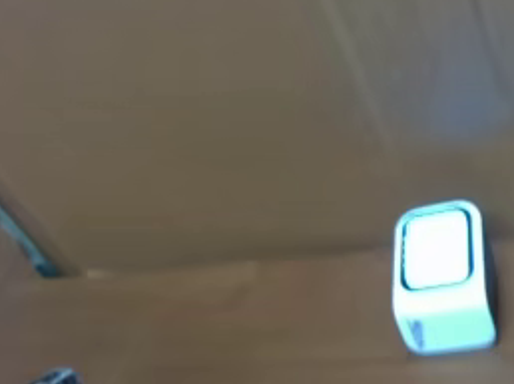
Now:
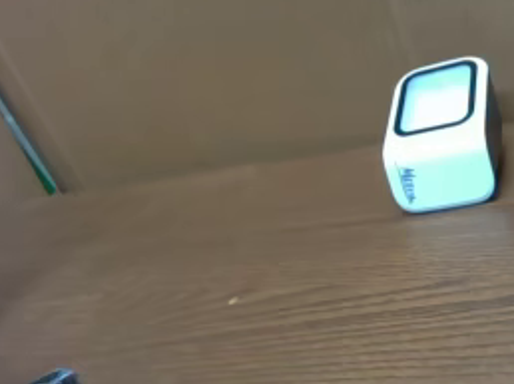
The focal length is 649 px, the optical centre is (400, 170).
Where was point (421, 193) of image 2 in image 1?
[429, 340]
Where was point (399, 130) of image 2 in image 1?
[406, 284]
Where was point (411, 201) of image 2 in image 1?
[420, 346]
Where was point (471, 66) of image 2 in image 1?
[465, 215]
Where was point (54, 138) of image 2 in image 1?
[42, 226]
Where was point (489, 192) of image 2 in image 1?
[490, 339]
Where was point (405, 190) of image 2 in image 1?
[415, 338]
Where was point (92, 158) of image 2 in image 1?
[84, 245]
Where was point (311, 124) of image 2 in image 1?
[307, 227]
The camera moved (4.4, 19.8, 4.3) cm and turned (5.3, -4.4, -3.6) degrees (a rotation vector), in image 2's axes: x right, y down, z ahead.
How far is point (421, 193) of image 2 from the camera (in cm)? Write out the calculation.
Same point in image 1: (429, 340)
Lens distortion: small
With the camera's turn undone = (429, 340) rotated by (-5.3, 4.4, 3.6) degrees = (468, 410)
Disparity in y = 410 - 193 = 217 px
Pixels from centre = 410 - 170 = 240 px
Depth = (focal length * move down - pixels from centre * move ahead) / disparity = (649 * 19.8 - 240 * 4.3) / 217 = (12850.2 - 1032) / 217 = 11818.2 / 217 = 54.5 cm
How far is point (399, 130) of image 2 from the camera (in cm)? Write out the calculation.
Same point in image 1: (406, 284)
Lens distortion: small
With the camera's turn undone = (406, 284) rotated by (-5.3, 4.4, 3.6) degrees = (447, 349)
Disparity in y = 349 - 130 = 219 px
Pixels from centre = 349 - 170 = 179 px
Depth = (focal length * move down - pixels from centre * move ahead) / disparity = (649 * 19.8 - 179 * 4.3) / 219 = (12850.2 - 769.7) / 219 = 12080.5 / 219 = 55.2 cm
